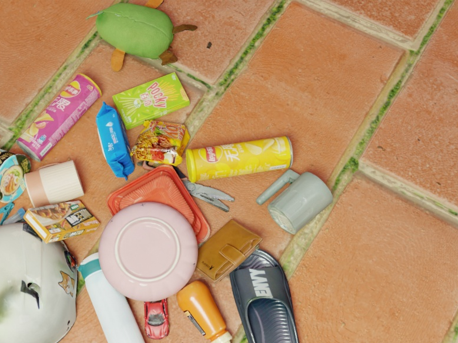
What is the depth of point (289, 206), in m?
1.055
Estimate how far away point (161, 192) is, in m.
1.051
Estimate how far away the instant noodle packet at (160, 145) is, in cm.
115.2
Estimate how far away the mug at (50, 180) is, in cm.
114.4
